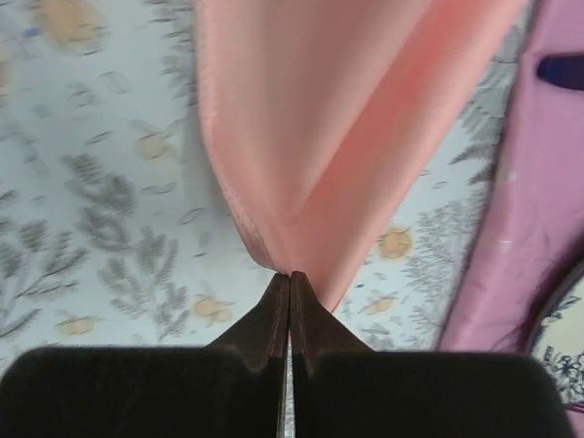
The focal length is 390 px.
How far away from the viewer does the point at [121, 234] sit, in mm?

About 167 mm.

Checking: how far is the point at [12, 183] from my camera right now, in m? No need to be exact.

The depth is 0.14 m.

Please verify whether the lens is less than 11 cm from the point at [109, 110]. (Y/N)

N

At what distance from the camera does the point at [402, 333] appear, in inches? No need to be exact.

Somewhere near 10 in.

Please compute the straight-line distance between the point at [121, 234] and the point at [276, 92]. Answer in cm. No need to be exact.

Around 9 cm.

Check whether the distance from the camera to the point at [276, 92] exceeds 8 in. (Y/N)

N

